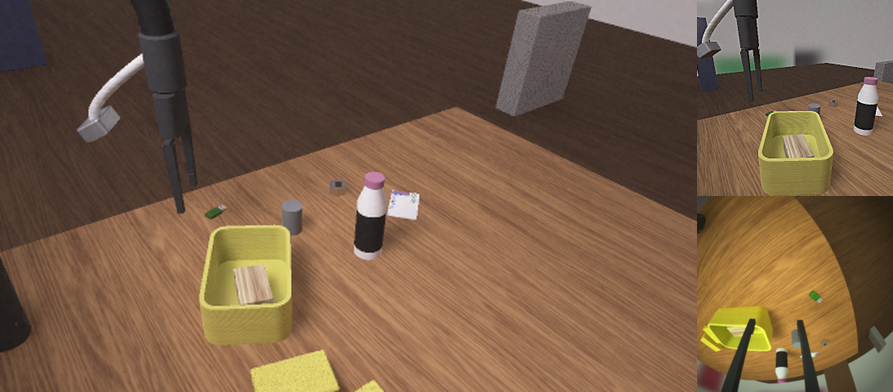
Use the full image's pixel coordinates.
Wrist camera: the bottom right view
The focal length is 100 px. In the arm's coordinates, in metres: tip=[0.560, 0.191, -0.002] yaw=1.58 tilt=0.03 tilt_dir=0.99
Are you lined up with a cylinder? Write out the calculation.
Cylinder: at (795, 339)
Spot straight below the gripper: (777, 291)
Error right in the image ≈ 0.049 m
Error up in the image ≈ -0.137 m
Image right, in the arm's axes = (cos(yaw), sin(yaw)) = (cos(1.58), sin(1.58)) = (-0.009, 1.000)
Image up, in the arm's axes = (-sin(yaw), cos(yaw)) = (-1.000, -0.009)
Move = error right × image right + error up × image up = 0.049 × (-0.009, 1.000) + (-0.137) × (-1.000, -0.009) = (0.137, 0.050) m
New position = tip + move = (0.560, 0.191) + (0.137, 0.050) = (0.697, 0.241) m
Length of the move = √(0.137² + 0.050²) = 0.146 m
Lined up (within 0.02 m)? 0.146 ≥ 0.02, so no
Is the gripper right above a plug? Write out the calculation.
Plug: at (815, 296)
Spot straight below the gripper: (777, 291)
Error right in the image ≈ 0.091 m
Error up in the image ≈ -0.010 m
Image right, in the arm's axes = (cos(yaw), sin(yaw)) = (cos(1.58), sin(1.58)) = (-0.009, 1.000)
Image up, in the arm's axes = (-sin(yaw), cos(yaw)) = (-1.000, -0.009)
Move = error right × image right + error up × image up = 0.091 × (-0.009, 1.000) + (-0.010) × (-1.000, -0.009) = (0.009, 0.091) m
New position = tip + move = (0.560, 0.191) + (0.009, 0.091) = (0.569, 0.282) m
Length of the move = √(0.009² + 0.091²) = 0.091 m
Lined up (within 0.02 m)? 0.091 ≥ 0.02, so no
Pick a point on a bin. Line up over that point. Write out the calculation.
Bin: at (742, 320)
Spot straight below the gripper: (777, 291)
Error right in the image ≈ -0.081 m
Error up in the image ≈ -0.045 m
Image right, in the arm's axes = (cos(yaw), sin(yaw)) = (cos(1.58), sin(1.58)) = (-0.009, 1.000)
Image up, in the arm's axes = (-sin(yaw), cos(yaw)) = (-1.000, -0.009)
Move = error right × image right + error up × image up = -0.081 × (-0.009, 1.000) + (-0.045) × (-1.000, -0.009) = (0.046, -0.081) m
New position = tip + move = (0.560, 0.191) + (0.046, -0.081) = (0.606, 0.110) m
Length of the move = √(0.046² + (-0.081)²) = 0.093 m
Lined up before the move (within 0.02 m)? 0.093 ≥ 0.02, so no
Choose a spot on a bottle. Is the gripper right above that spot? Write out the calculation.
Bottle: at (781, 364)
Spot straight below the gripper: (777, 291)
Error right in the image ≈ 0.009 m
Error up in the image ≈ -0.259 m
Image right, in the arm's axes = (cos(yaw), sin(yaw)) = (cos(1.58), sin(1.58)) = (-0.009, 1.000)
Image up, in the arm's axes = (-sin(yaw), cos(yaw)) = (-1.000, -0.009)
Move = error right × image right + error up × image up = 0.009 × (-0.009, 1.000) + (-0.259) × (-1.000, -0.009) = (0.259, 0.011) m
New position = tip + move = (0.560, 0.191) + (0.259, 0.011) = (0.819, 0.202) m
Length of the move = √(0.259² + 0.011²) = 0.259 m
Lined up (within 0.02 m)? 0.259 ≥ 0.02, so no
